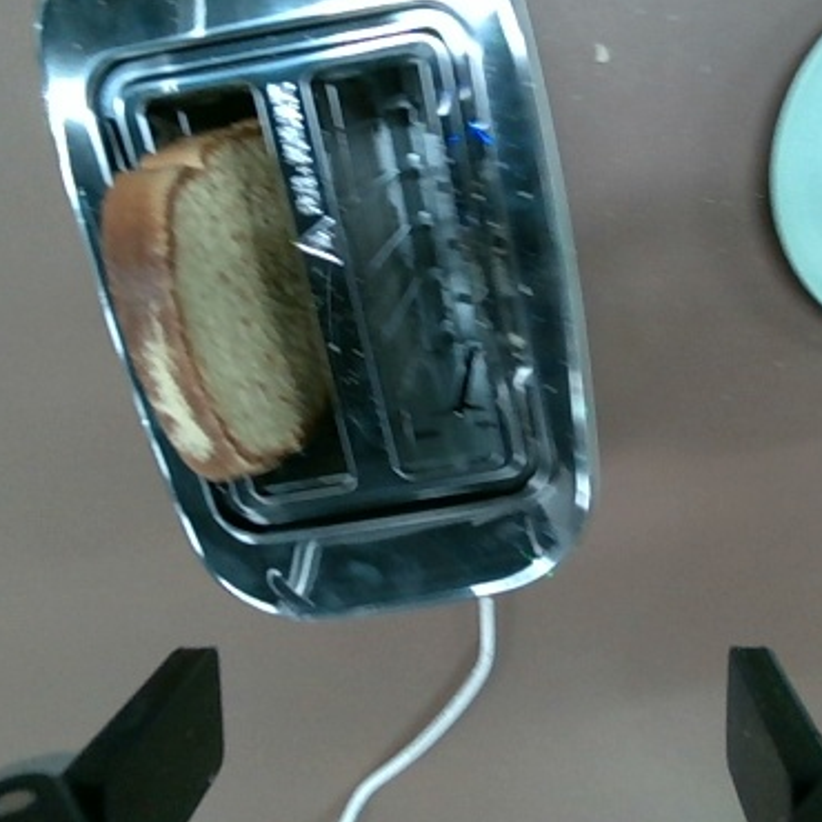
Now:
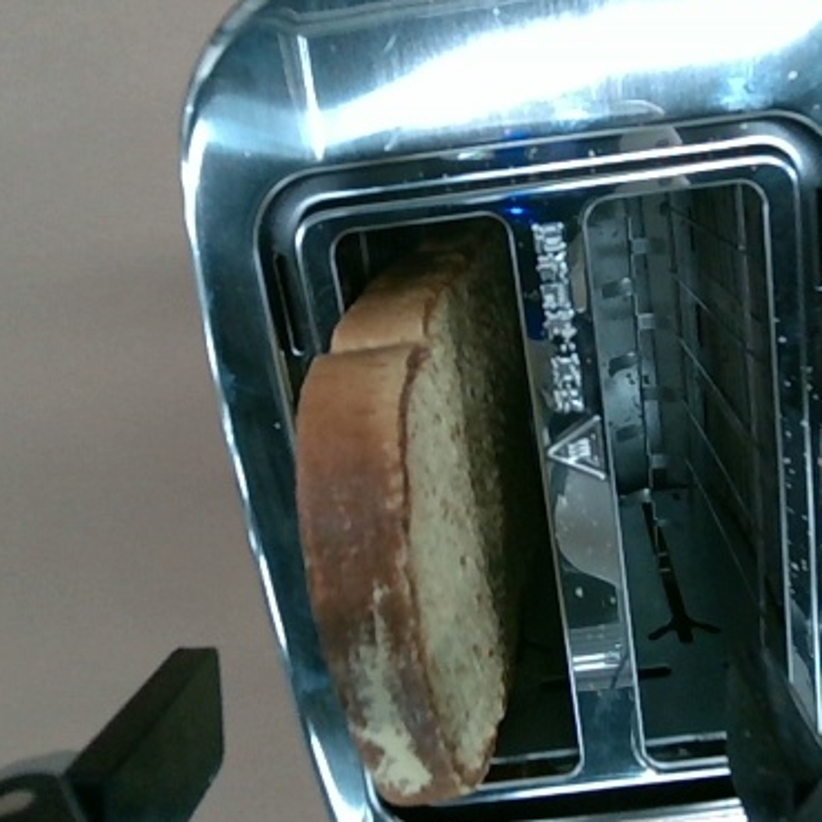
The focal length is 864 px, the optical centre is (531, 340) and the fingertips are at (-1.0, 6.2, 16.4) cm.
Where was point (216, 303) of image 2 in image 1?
[70, 152]
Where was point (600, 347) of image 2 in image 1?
[329, 171]
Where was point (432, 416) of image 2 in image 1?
[207, 215]
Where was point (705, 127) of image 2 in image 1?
[377, 16]
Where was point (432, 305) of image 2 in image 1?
[212, 147]
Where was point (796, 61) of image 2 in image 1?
out of view
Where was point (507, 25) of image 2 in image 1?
out of view
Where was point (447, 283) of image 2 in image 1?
[233, 137]
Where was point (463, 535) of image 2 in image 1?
[248, 306]
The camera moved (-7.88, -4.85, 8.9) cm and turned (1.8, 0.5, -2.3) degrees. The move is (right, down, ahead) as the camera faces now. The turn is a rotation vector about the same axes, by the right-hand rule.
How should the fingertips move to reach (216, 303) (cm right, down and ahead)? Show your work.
In image 1: (70, 152)
Lens distortion: small
Corrected for the turn = (70, 152) rotated by (-1.8, -0.5, 2.3) degrees = (71, 161)
Parallax in x = 71 - 216 = -145 px
Pixels from centre = 71 - 531 = -460 px
Depth = (focal length * move right - pixels from centre * move ahead) / parallax = (864 * (-7.88) - (-460) * 8.9) / (-145) = (-6808.32 - (-4094)) / (-145) = -2714.32 / (-145) = 18.7 cm
Right of the camera = (x - centre x) * depth / focal length = (216 - 531) * 18.7 / 864 = -6.8 cm
Down from the camera = (y - centre y) * depth / focal length = (303 - 340) * 18.7 / 864 = -0.8 cm
From the fingertips = (right, down, depth) - fingertips = (-6.8, -0.8, 18.7) - (-1.0, 6.2, 16.4) = (-5.8, -7.0, 2.3) cm
Is that point where the fingertips would close? no
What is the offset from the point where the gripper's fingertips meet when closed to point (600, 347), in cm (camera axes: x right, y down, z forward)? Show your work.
In image 1: (329, 171)
Lens distortion: small
Corrected for the turn = (329, 171) rotated by (-1.8, -0.5, 2.3) degrees = (329, 191)
Parallax in x = 329 - 600 = -271 px
Pixels from centre = 329 - 531 = -202 px
Depth = (focal length * move right - pixels from centre * move ahead) / parallax = (864 * (-7.88) - (-202) * 8.9) / (-271) = (-6808.32 - (-1797.8)) / (-271) = -5010.52 / (-271) = 18.5 cm
Right of the camera = (x - centre x) * depth / focal length = (600 - 531) * 18.5 / 864 = 1.5 cm
Down from the camera = (y - centre y) * depth / focal length = (347 - 340) * 18.5 / 864 = 0.1 cm
From the fingertips = (right, down, depth) - fingertips = (1.5, 0.1, 18.5) - (-1.0, 6.2, 16.4) = (2.5, -6.1, 2.1) cm
Is that point where the fingertips would close? no
